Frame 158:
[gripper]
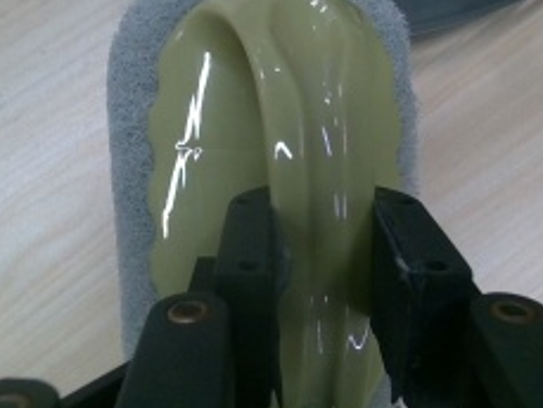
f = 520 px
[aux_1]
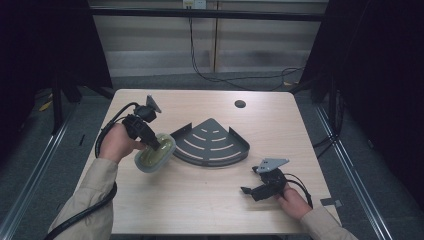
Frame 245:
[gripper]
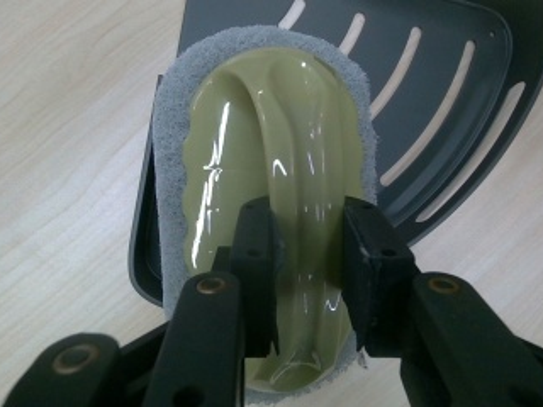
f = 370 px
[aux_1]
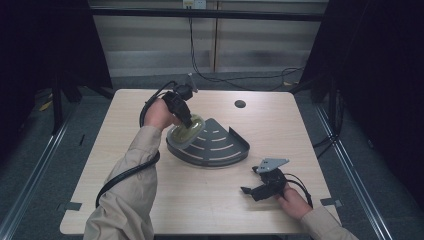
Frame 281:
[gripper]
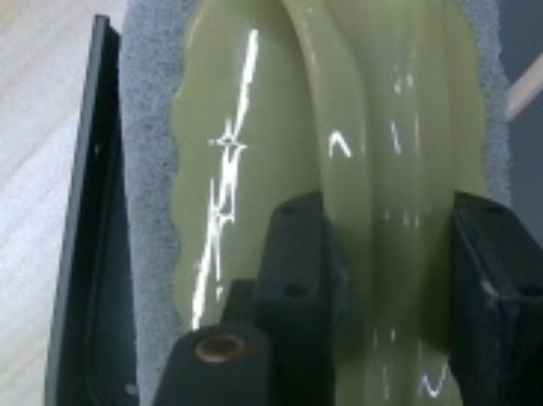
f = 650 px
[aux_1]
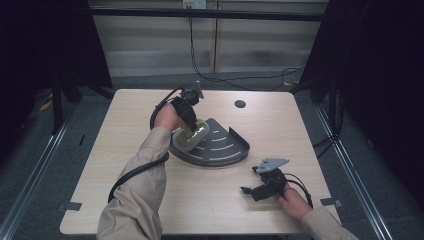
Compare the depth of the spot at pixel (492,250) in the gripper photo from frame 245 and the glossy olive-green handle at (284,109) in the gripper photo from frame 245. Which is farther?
The spot at pixel (492,250) in the gripper photo from frame 245.
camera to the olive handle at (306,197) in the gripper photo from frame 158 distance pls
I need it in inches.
3.8 inches from the camera.
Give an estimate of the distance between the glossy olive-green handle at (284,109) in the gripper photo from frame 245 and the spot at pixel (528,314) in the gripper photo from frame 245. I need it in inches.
Just about 10.8 inches.
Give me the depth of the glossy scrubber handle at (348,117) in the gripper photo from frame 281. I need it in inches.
Somewhere near 3.7 inches.
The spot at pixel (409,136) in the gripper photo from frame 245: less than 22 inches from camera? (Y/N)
Y
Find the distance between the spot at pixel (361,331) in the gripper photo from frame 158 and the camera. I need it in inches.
It's 4.1 inches away.
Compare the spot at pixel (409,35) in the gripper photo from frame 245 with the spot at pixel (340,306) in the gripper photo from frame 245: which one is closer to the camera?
Going with the spot at pixel (340,306) in the gripper photo from frame 245.
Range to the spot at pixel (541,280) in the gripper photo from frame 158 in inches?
10.1 inches or so.
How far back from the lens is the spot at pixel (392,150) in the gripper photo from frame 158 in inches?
4.5 inches, roughly.
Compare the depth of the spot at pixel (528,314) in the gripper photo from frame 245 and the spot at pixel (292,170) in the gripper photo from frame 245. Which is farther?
The spot at pixel (528,314) in the gripper photo from frame 245 is further away.
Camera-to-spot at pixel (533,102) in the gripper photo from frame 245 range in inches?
About 8.6 inches from the camera.
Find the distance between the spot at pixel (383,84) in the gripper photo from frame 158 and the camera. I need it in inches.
Looks like 4.4 inches.
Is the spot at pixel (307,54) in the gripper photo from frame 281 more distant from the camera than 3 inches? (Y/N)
Y
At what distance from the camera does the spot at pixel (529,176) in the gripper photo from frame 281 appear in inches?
It's roughly 8.0 inches from the lens.
